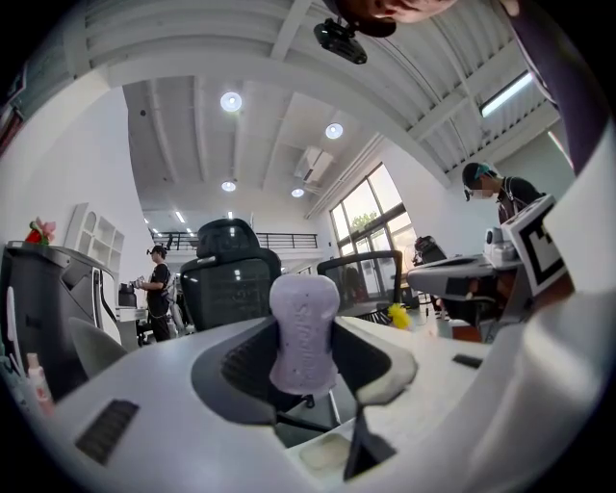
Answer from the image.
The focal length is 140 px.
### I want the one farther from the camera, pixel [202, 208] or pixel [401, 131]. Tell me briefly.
The farther one is pixel [202, 208].

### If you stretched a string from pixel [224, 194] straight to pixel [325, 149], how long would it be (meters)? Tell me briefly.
Approximately 4.32 metres.

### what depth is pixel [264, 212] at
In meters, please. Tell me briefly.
Its depth is about 6.23 metres.

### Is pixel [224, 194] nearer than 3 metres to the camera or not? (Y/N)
N

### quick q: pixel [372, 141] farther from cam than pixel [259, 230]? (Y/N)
N

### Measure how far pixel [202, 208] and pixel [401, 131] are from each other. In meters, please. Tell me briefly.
~6.38 metres

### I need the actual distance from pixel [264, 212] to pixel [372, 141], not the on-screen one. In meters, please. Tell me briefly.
About 5.00 metres, straight-line.

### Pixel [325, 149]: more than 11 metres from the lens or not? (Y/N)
N

